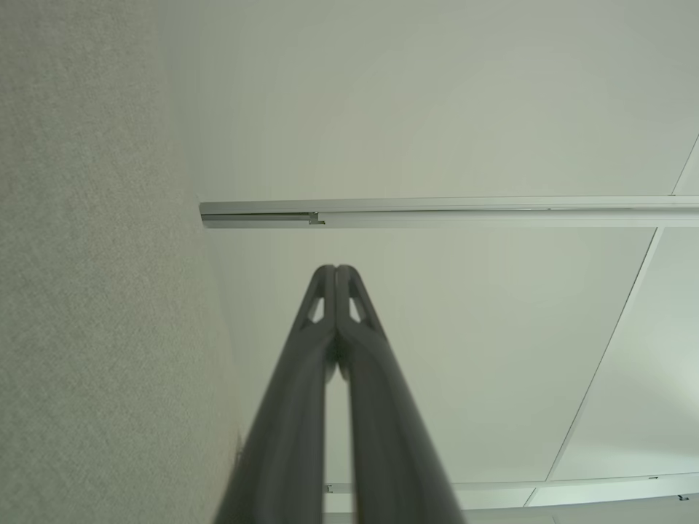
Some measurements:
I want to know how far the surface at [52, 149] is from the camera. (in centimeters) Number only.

19

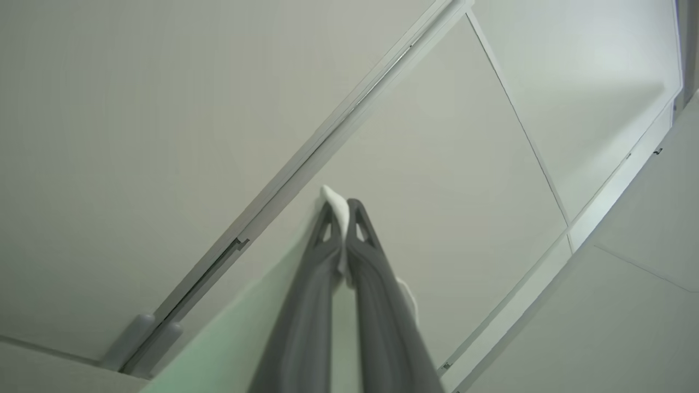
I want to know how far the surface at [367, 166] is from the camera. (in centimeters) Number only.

69

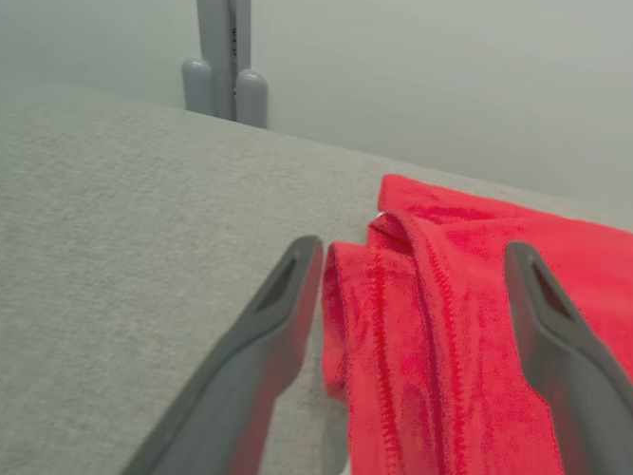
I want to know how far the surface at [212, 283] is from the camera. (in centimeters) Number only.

25

